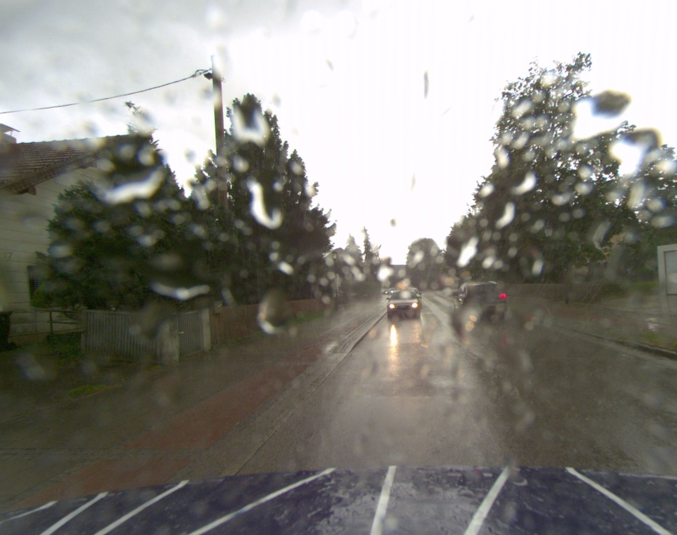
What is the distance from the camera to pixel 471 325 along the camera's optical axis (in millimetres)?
12735

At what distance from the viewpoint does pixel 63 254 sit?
827cm

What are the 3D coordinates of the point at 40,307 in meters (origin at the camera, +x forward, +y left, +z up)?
(9.46, 6.94, -1.01)

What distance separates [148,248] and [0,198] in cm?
404

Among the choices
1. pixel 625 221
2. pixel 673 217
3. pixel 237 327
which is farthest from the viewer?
pixel 625 221

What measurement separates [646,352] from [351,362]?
6.51 m

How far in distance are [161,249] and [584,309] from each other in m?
17.5

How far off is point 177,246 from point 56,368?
3.53m

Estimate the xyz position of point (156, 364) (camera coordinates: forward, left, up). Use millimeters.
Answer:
(7624, 3619, -2011)

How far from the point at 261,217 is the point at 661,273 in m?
19.8

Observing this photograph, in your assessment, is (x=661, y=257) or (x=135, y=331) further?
(x=661, y=257)

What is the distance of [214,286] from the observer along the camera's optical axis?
9503 millimetres

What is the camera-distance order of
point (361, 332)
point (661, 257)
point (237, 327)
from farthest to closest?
point (661, 257) > point (361, 332) > point (237, 327)

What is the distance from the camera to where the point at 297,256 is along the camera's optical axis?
17979mm

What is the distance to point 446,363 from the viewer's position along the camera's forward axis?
7078 millimetres

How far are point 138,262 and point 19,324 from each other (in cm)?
466

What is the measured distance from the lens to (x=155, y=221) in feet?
28.0

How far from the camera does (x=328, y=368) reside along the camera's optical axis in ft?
23.8

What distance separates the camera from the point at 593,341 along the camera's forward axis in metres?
8.29

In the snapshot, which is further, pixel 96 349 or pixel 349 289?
pixel 349 289

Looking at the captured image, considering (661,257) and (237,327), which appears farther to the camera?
(661,257)

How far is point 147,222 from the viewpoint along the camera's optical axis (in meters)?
8.30

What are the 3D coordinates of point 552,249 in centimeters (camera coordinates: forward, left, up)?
(2089, -1412, 124)
